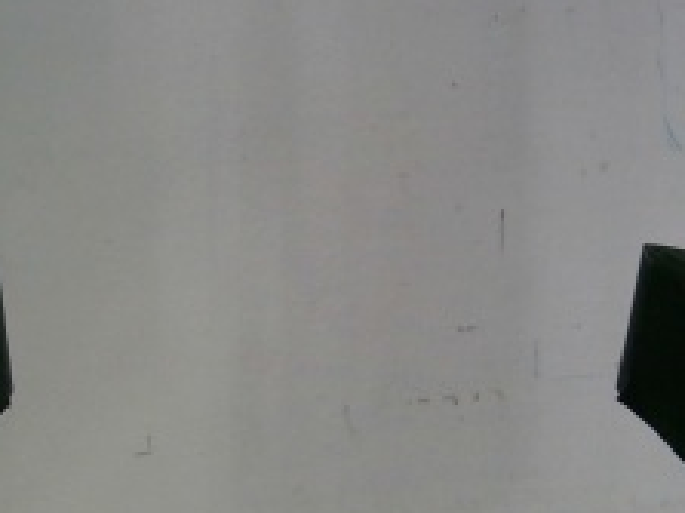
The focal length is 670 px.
Question: Length of the straight line joining the spot at (618, 342) and the spot at (403, 4)? Report lengths in cm.
Answer: ~15 centimetres

Question: Length of the straight line joining the spot at (575, 299) and the spot at (367, 35)? Report lengths in cm.
Answer: ~13 centimetres

Question: Length of the straight line joining the spot at (370, 345) and the spot at (222, 483)? Report lengths in cm.
Answer: ~8 centimetres

Question: What's the depth of the spot at (367, 35) in this frame? Report lengths in cm.
Answer: Around 24 centimetres.

